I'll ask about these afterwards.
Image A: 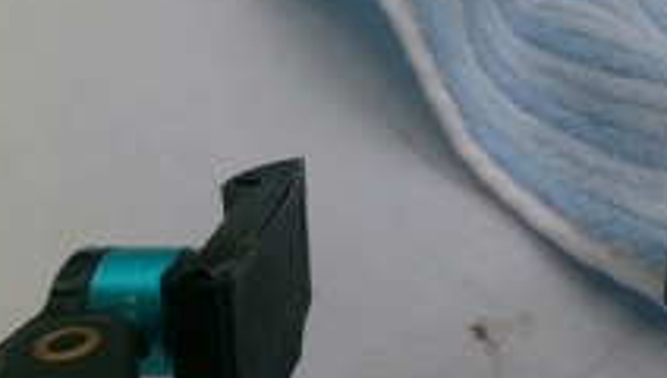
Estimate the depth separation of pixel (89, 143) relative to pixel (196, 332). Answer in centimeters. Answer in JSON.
{"result_cm": 7.6}
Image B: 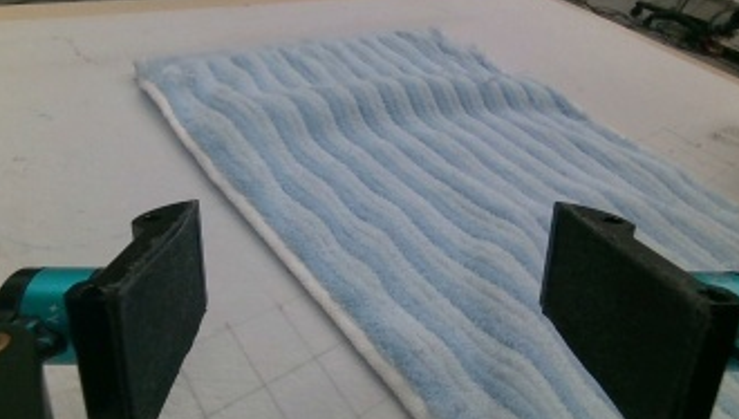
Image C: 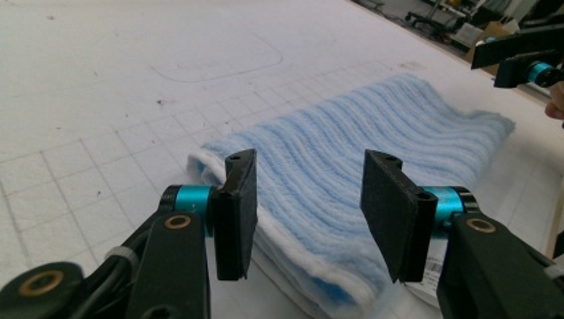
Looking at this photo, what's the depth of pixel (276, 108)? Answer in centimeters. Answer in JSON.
{"result_cm": 25.0}
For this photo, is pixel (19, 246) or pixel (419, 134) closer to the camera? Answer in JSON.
{"result": "pixel (19, 246)"}
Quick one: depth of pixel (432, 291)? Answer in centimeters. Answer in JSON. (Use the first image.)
{"result_cm": 13.4}
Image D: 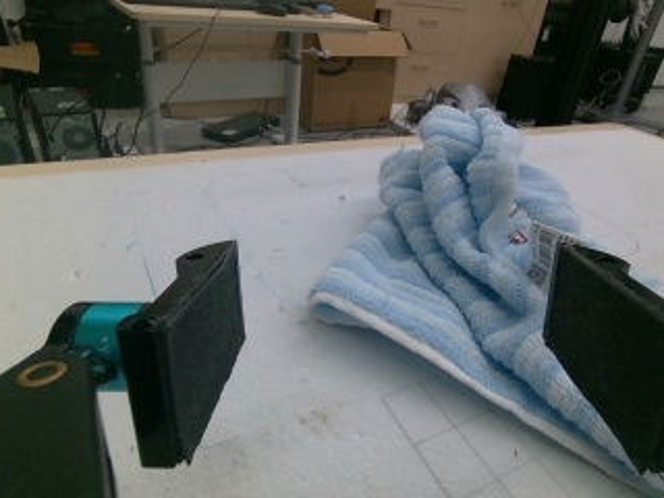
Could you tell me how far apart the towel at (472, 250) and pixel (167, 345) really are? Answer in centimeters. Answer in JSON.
{"result_cm": 18.0}
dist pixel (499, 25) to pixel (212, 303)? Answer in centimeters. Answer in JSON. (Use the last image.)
{"result_cm": 334.9}
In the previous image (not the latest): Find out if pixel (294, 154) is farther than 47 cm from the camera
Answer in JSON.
{"result": false}
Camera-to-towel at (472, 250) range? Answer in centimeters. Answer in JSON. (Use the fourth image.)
{"result_cm": 22.1}
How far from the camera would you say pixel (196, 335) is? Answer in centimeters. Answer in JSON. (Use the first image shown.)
{"result_cm": 7.0}
